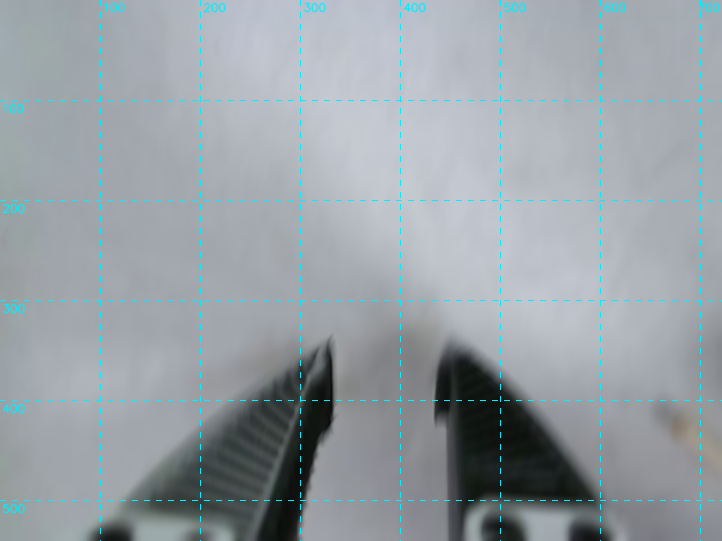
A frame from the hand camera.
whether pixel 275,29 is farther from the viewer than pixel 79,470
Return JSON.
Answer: {"value": false}
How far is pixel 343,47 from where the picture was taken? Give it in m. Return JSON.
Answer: {"value_m": 0.098}
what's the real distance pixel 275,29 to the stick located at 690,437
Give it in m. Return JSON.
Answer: {"value_m": 0.123}
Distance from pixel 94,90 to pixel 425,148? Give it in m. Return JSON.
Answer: {"value_m": 0.066}
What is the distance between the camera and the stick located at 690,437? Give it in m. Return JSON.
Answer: {"value_m": 0.113}
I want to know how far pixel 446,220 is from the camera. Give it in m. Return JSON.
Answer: {"value_m": 0.106}
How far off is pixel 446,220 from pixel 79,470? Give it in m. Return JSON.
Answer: {"value_m": 0.100}
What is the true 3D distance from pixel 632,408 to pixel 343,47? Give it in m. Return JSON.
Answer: {"value_m": 0.099}
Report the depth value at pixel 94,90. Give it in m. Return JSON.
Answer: {"value_m": 0.101}
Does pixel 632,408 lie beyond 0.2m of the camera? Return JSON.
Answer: {"value": false}
